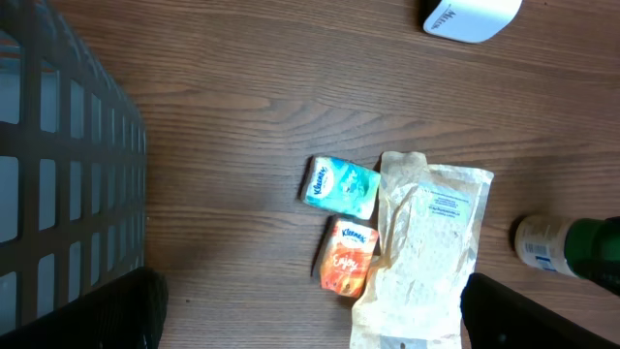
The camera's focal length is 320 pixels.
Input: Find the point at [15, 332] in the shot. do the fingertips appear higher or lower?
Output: higher
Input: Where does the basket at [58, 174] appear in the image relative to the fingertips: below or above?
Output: above
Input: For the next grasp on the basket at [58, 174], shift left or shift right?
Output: left
